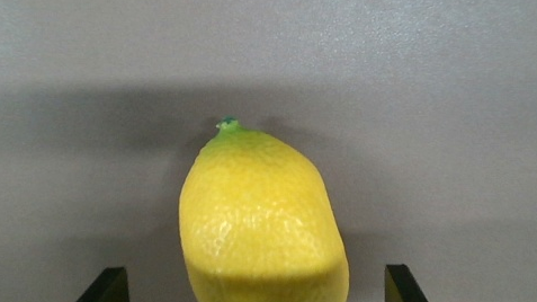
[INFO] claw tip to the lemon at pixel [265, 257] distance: 2.3 cm
